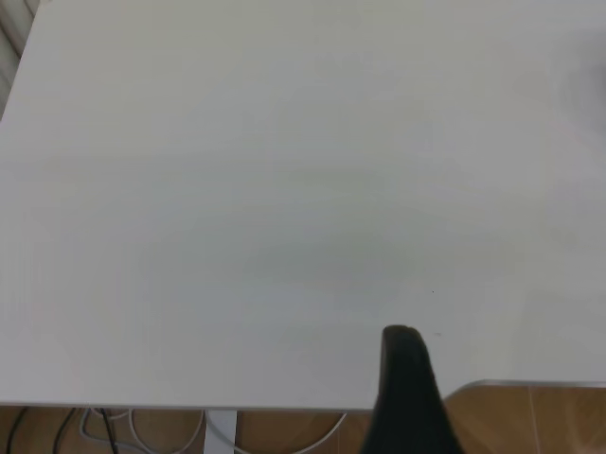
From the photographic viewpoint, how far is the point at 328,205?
0.538 meters

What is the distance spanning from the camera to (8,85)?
25.47 inches

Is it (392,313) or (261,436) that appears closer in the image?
(392,313)

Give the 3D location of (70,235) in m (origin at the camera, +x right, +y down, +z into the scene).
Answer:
(-0.216, 0.002, 0.529)

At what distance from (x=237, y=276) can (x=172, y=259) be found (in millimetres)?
61

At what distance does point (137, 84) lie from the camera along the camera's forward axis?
1.985 ft

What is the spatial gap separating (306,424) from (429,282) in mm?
751

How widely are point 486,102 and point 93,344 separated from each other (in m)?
0.433

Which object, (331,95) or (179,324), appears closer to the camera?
(179,324)

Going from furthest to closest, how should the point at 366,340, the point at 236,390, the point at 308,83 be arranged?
the point at 308,83 > the point at 236,390 > the point at 366,340

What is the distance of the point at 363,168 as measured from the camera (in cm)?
55.5

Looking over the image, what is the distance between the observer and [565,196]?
0.537 metres

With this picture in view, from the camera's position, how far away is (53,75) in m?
0.612

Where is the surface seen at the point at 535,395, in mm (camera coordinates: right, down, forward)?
(425, 305, 1100)

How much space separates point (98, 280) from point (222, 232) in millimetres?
114

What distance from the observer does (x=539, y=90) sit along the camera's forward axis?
59.1 centimetres

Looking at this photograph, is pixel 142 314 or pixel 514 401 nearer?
pixel 142 314

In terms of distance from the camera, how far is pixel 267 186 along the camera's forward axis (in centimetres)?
54.8

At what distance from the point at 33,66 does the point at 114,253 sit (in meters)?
0.248

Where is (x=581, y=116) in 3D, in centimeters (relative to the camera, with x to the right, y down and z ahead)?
(26.8, -11.6, 57.6)

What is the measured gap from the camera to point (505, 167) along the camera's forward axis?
1.810 ft

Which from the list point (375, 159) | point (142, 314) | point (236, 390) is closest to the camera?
point (236, 390)

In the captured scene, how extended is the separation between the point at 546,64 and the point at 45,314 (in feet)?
1.769
